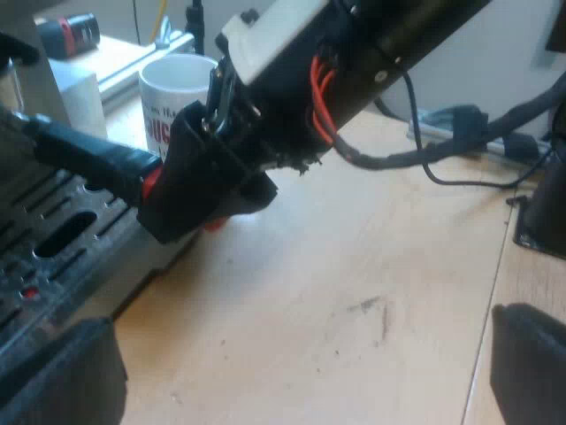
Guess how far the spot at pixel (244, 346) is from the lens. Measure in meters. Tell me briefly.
The spot at pixel (244, 346) sits 0.397 meters from the camera.
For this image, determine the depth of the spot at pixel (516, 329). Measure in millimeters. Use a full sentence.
The camera is separated from the spot at pixel (516, 329) by 107 millimeters.
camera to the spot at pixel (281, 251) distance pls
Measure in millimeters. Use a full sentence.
In this image, the depth of the spot at pixel (281, 251) is roughly 475 millimeters.
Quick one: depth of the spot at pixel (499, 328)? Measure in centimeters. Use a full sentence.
Relative to the camera, the spot at pixel (499, 328) sits at a depth of 11.6 centimeters.
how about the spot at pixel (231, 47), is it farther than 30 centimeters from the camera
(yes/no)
No
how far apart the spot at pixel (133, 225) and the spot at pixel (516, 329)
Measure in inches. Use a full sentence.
The distance of the spot at pixel (133, 225) from the spot at pixel (516, 329) is about 13.4 inches.
